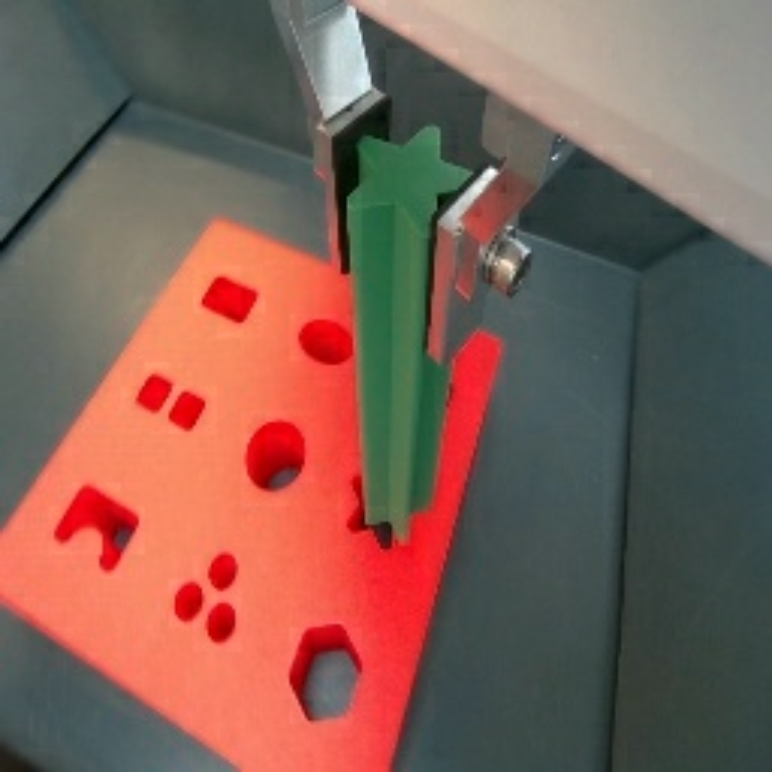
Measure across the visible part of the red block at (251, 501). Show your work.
Real size ≈ 22.4 cm
Edges: (76, 424), (437, 584)
Apparent size = √((437 − 76)² + (584 − 424)²) = 395 px
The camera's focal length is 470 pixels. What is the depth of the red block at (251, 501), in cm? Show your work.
Depth = focal length × real size ÷ apparent size = 470 × 22.4 ÷ 395 = 26.7 cm
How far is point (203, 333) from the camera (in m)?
0.311
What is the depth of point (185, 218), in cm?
42.7
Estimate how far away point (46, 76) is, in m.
0.444
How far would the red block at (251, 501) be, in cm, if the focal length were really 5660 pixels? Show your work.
Depth = focal length × real size ÷ apparent size = 5660 × 22.4 ÷ 395 = 321.0 cm
